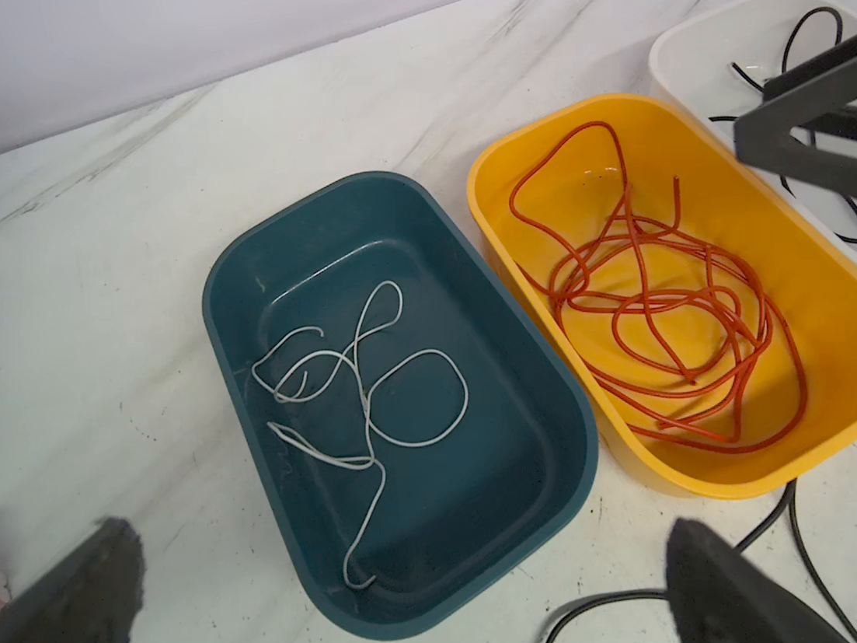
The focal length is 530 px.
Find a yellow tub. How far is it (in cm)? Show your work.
Location: (854, 344)
Edge pixels: (576, 105), (810, 468)
Size in the image = √((810 − 576)² + (468 − 105)²) = 432 px
Real size ≈ 24.9 cm
Distance from the camera = focal length × real size / size in the image = 530 × 24.9 / 432 = 30.5 cm
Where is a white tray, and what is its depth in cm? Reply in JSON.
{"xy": [740, 33], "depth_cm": 43.6}
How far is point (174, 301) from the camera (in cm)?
41.6
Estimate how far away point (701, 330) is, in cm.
34.6
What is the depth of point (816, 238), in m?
0.300
